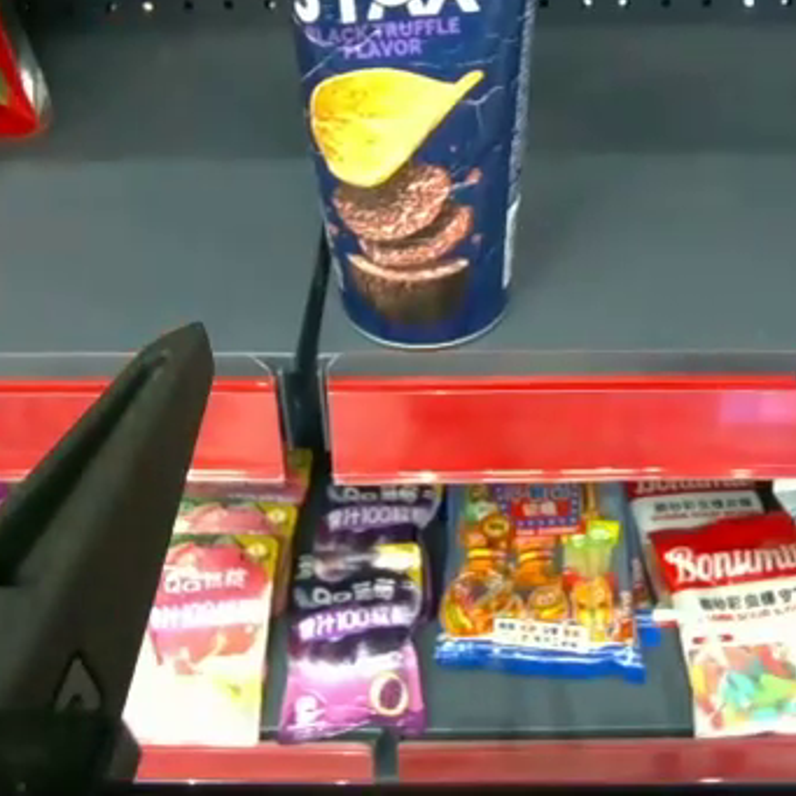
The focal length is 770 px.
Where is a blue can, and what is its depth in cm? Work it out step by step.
Position in the image: (407, 145)
Edges: (313, 151), (519, 151)
Span in pixels = 519 − 313 = 206 px
Actual span ≈ 6.4 cm
Distance = focal length × actual span ÷ span in pixels = 770 × 6.4 ÷ 206 = 23.9 cm
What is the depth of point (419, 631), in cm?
62.2
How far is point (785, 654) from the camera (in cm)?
60.3
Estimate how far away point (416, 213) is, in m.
0.239
